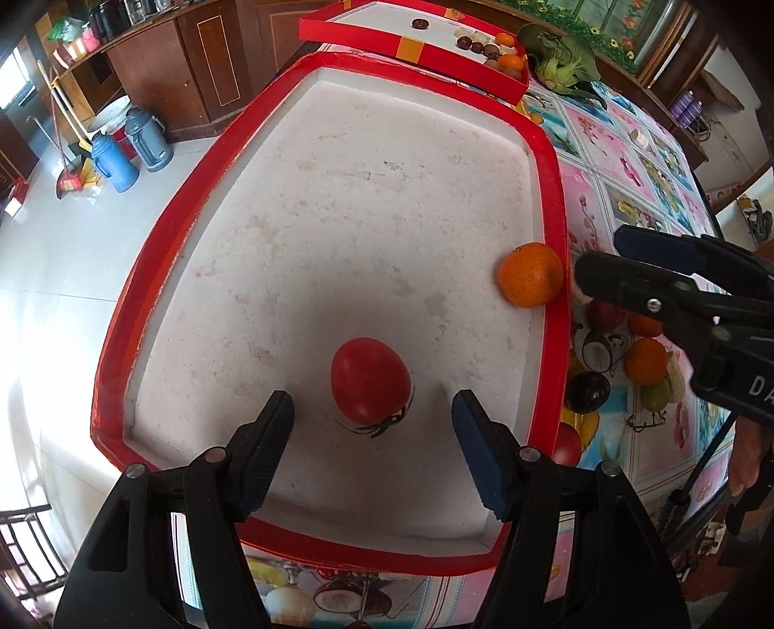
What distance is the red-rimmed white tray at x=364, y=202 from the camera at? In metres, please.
roughly 0.160 m
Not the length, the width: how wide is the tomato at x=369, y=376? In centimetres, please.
roughly 3.0 cm
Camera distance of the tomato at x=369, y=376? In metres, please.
roughly 0.108 m
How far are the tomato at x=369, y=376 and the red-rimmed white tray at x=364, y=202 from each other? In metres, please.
roughly 0.102 m
